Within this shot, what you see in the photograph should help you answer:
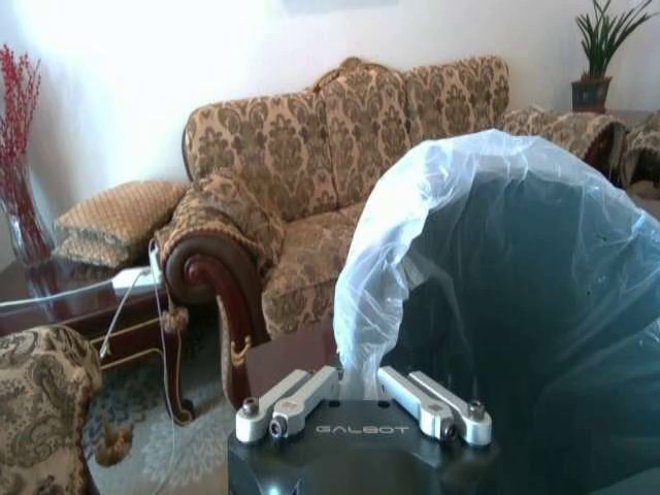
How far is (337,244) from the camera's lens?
59.61 inches

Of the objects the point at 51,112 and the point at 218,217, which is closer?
the point at 218,217

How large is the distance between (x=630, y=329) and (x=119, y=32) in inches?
87.51

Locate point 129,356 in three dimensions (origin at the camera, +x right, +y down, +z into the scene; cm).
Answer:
(-82.3, 32.6, 135.4)

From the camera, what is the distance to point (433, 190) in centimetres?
24.8

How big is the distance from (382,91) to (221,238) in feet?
4.025

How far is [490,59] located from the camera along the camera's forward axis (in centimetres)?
221.3

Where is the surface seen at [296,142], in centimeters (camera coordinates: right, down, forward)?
(-20.3, -44.3, 187.2)

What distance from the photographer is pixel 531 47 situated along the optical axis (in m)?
2.625

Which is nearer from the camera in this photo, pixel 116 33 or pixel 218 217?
pixel 218 217

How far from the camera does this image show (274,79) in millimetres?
2074

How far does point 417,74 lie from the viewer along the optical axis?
2087mm

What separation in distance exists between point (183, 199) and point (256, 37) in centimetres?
86.4

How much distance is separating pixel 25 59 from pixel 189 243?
1.283m

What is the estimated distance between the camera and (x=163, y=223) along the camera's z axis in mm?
1596

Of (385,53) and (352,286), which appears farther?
(385,53)

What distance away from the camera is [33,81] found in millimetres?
1701
